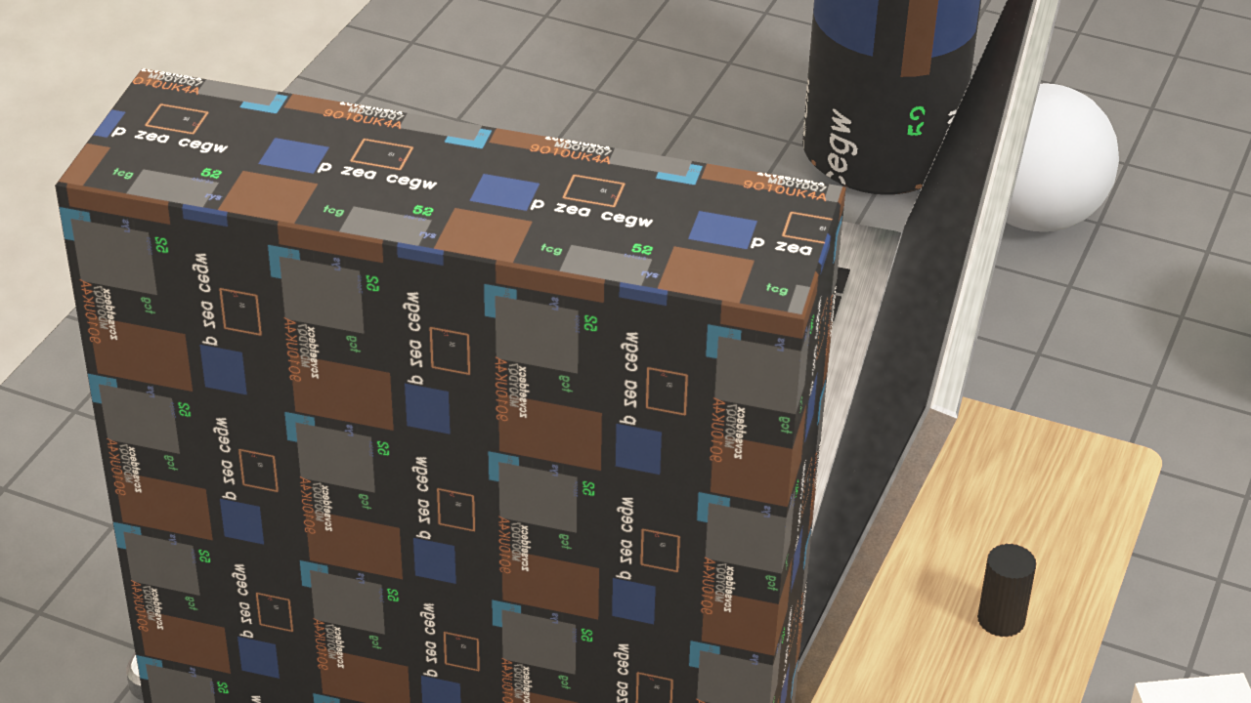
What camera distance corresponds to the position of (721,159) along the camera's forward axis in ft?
3.595

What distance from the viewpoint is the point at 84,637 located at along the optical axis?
34.07 inches

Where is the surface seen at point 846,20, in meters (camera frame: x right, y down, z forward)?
(0.095, -0.142, 1.021)

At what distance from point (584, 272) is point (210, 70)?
2.112 m

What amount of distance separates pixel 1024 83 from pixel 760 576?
0.776 ft

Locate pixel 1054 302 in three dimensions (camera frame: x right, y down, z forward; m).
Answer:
(0.184, -0.021, 1.022)

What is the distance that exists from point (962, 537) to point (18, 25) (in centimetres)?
198.9

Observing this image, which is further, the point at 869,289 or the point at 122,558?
the point at 869,289

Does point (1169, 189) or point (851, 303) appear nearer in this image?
point (851, 303)

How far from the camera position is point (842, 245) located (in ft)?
3.376

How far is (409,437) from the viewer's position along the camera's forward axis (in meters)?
0.618

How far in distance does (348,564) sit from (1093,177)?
0.477 m

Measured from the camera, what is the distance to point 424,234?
580 mm

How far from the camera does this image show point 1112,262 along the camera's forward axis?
3.424 ft

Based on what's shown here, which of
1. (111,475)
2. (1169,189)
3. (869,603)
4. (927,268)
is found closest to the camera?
(111,475)

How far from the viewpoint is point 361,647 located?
67.8 centimetres

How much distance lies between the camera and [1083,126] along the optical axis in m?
1.018
